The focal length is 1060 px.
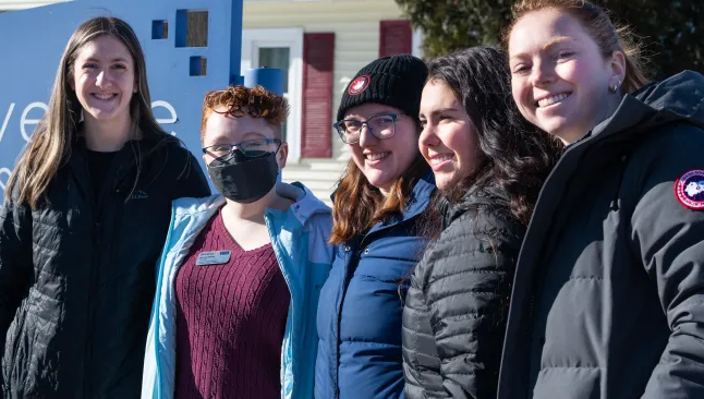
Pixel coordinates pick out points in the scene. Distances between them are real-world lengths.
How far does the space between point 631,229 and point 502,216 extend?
329mm

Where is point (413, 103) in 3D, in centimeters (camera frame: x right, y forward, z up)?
(16, 272, 25)

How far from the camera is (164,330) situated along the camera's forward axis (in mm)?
2806

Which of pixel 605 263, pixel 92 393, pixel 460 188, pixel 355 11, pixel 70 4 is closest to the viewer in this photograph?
pixel 605 263

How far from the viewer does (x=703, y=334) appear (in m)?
1.71

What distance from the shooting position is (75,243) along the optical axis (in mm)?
2947

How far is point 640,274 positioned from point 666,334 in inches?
4.3

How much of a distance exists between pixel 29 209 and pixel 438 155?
1.30m

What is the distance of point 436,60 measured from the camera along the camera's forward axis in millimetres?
2472

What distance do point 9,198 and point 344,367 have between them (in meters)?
1.24

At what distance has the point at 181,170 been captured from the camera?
316 centimetres

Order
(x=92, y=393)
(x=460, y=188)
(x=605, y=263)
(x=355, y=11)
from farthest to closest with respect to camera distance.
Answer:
(x=355, y=11) > (x=92, y=393) > (x=460, y=188) > (x=605, y=263)

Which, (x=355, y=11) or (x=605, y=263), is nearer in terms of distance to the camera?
(x=605, y=263)

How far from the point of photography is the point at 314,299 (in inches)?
109

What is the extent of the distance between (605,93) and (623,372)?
0.58 metres

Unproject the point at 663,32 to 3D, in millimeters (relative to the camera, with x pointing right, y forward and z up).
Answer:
(2964, 10333, 1597)

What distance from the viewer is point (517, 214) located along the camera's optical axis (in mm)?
2150

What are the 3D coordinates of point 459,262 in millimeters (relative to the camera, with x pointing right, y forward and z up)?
(213, 2131, -125)

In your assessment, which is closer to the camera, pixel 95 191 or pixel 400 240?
pixel 400 240

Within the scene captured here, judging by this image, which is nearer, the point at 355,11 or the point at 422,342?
the point at 422,342

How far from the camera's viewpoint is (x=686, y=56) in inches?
412

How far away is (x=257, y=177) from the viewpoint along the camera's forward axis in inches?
113

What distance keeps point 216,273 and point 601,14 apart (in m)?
1.22
